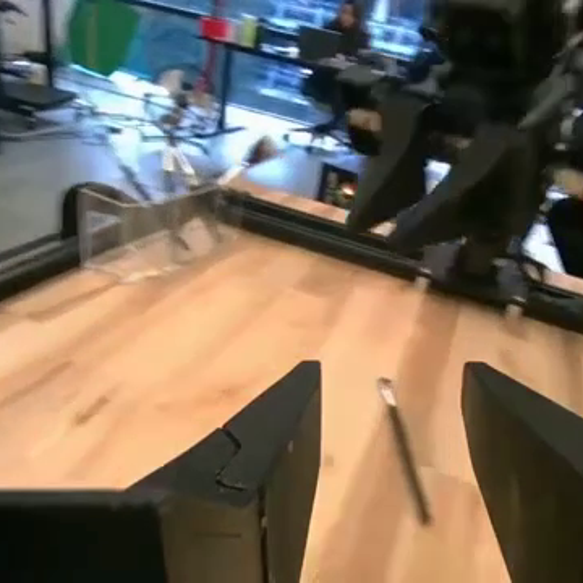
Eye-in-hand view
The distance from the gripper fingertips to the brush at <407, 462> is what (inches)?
10.5

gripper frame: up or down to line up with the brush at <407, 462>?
down

